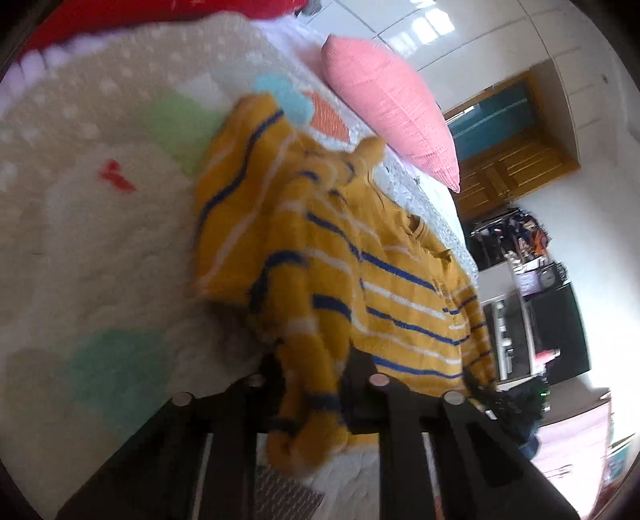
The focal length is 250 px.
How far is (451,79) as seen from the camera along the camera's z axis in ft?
4.31

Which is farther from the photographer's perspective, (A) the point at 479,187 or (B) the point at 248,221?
(A) the point at 479,187

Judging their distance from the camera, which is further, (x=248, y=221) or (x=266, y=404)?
(x=248, y=221)

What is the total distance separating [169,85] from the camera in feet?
0.44

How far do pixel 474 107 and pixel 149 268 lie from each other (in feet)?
10.95

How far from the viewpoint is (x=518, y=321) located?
52.73 inches

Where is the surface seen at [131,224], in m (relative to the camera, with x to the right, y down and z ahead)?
(-0.096, -0.022, 0.098)

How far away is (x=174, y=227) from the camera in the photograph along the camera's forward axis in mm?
117

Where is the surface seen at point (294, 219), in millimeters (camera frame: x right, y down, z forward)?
(-10, -21, 105)

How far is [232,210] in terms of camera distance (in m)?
0.12

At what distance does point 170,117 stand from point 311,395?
0.19 meters

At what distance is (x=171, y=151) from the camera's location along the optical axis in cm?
12.6

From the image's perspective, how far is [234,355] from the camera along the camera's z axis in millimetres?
116

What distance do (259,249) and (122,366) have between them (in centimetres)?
8.6

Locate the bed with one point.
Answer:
(100, 240)

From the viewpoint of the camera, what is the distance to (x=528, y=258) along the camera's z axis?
1.52m

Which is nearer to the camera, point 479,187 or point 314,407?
point 314,407

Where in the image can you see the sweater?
[340, 256]

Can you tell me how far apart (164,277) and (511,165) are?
10.527ft
